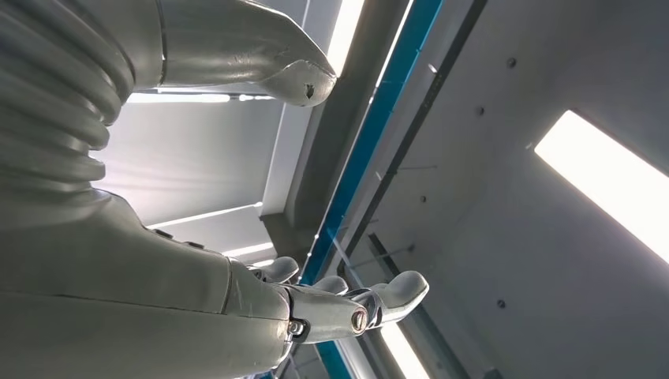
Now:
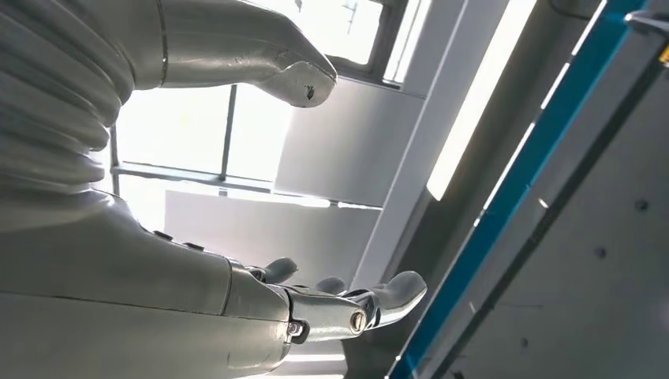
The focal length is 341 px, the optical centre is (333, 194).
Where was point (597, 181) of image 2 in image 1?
[478, 44]
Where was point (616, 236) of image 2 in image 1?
[492, 94]
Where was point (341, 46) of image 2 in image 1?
out of view
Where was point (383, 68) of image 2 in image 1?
out of view
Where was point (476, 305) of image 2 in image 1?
[382, 174]
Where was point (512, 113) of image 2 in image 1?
out of view
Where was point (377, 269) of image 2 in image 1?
[291, 159]
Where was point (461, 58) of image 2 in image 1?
out of view
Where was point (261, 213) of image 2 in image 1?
[154, 117]
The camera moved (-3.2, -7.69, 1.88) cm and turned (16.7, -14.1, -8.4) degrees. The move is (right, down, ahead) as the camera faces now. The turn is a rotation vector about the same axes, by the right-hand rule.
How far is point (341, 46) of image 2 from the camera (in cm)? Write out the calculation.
In image 1: out of view, so can't triangulate
Depth ≈ 222.3 cm
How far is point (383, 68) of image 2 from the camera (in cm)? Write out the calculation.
In image 1: out of view, so can't triangulate
Depth ≈ 229.8 cm
